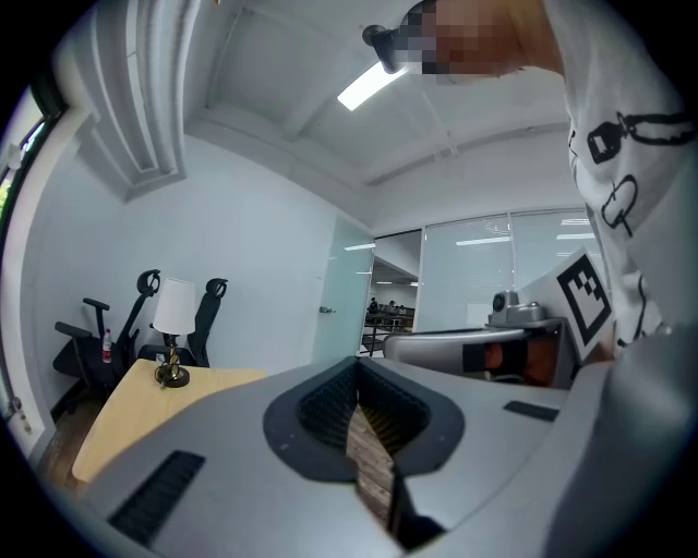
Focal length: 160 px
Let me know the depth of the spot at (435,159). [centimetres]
around 203.4 centimetres
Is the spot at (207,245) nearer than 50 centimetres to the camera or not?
no
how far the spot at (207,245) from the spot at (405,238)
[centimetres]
around 301.9 centimetres
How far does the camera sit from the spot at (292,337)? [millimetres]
around 1805 millimetres
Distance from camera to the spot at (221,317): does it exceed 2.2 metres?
no
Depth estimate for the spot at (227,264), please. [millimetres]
around 1362 millimetres
